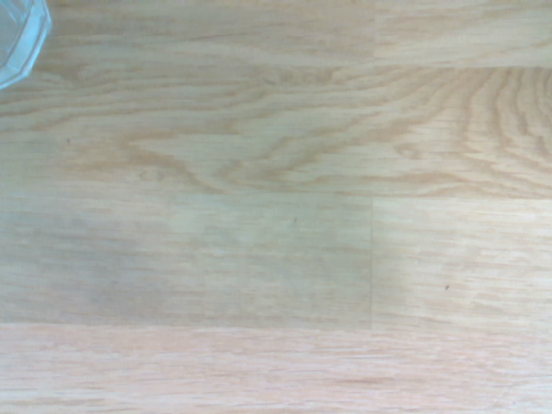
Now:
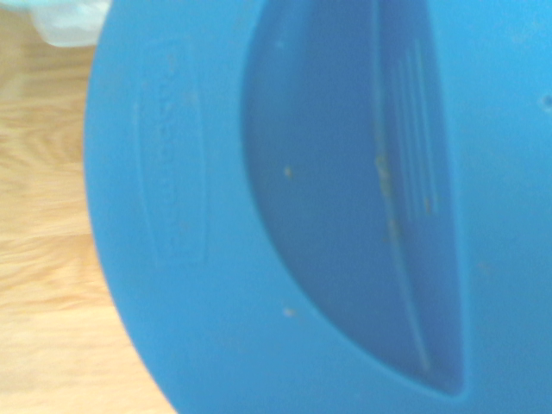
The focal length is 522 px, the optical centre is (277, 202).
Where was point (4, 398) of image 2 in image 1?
[322, 332]
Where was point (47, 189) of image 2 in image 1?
out of view
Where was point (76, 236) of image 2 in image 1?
[454, 70]
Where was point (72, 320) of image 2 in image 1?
[441, 215]
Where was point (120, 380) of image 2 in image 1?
[521, 326]
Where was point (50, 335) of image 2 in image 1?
[403, 237]
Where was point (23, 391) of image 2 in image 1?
[355, 323]
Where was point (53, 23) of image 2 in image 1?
out of view
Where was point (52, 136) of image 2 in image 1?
out of view
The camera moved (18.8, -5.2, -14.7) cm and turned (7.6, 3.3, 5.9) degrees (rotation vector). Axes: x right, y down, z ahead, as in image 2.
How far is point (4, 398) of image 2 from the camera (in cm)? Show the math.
Same point in image 1: (322, 332)
Lens distortion: small
Corrected for the turn = (322, 332) rotated by (-7.6, -3.3, -5.9) degrees = (310, 404)
Disparity in x = 310 − 4 = 306 px
Pixels from centre = 310 − 277 = 33 px
Depth = (focal length × move right − pixels from centre × move ahead) / disparity = (522 × 18.8 − 33 × (-14.7)) / 306 = (9813.6 − (-485.1)) / 306 = 10298.7 / 306 = 33.7 cm
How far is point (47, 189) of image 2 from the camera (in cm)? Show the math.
Same point in image 1: out of view, so can't triangulate
Depth by eye ≈ 36.2 cm
